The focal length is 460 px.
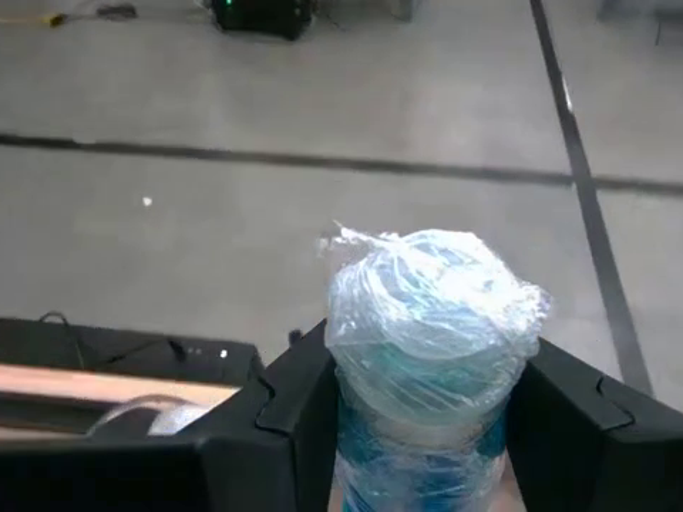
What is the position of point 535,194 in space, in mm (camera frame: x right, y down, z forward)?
(737, -235, 1687)

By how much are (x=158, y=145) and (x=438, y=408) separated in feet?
6.889

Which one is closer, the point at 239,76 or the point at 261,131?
the point at 261,131

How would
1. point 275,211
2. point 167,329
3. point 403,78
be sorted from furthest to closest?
1. point 403,78
2. point 275,211
3. point 167,329

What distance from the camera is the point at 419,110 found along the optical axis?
81.30 inches

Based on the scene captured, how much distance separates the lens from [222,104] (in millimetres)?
2155

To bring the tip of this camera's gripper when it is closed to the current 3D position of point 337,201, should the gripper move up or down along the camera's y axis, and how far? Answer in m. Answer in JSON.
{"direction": "up", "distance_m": 0.222}

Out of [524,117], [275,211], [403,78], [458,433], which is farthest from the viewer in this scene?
[403,78]

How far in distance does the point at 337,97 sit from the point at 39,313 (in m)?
1.465

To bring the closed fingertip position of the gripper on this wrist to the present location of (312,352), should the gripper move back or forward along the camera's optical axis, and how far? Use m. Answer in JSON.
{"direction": "back", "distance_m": 0.023}

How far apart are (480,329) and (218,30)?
9.645ft

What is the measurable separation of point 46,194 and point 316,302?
1151 mm

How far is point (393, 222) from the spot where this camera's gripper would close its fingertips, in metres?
1.538

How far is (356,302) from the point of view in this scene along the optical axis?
0.267 ft

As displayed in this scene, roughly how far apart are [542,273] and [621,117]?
1050 mm

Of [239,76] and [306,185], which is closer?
[306,185]

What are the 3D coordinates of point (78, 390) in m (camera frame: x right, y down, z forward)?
(-0.181, 0.093, 0.332)

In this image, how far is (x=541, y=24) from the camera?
8.483 feet

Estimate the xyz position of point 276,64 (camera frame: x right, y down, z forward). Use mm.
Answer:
(-323, -974, 2365)

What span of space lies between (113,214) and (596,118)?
203.4 centimetres

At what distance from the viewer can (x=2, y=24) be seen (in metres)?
2.704

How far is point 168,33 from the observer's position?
8.562ft

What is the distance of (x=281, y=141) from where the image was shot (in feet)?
6.434

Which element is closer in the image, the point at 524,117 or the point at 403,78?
the point at 524,117

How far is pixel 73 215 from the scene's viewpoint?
1.719 m

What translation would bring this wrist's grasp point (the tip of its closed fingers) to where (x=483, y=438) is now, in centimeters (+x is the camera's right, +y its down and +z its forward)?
(0.7, 1.5, -2.6)

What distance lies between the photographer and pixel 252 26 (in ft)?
8.456
